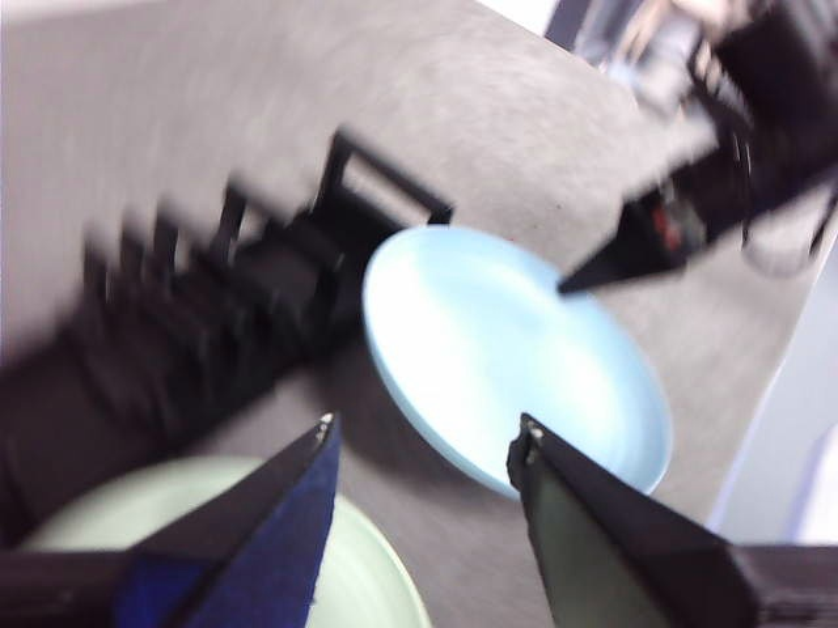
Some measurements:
Question: Sideways move to line up with the blue plate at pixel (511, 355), please. I need it in cm.
Answer: 5.7 right

Question: How far should I advance the hand so its fingertips are level with the blue plate (cm)?
Answer: 25.8

Question: Tell me which way, left or right, the TCP should go for the rack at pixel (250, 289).
Answer: left

Question: How far must the end effector move forward until its tips are level with the rack (cm)?
Answer: 20.9

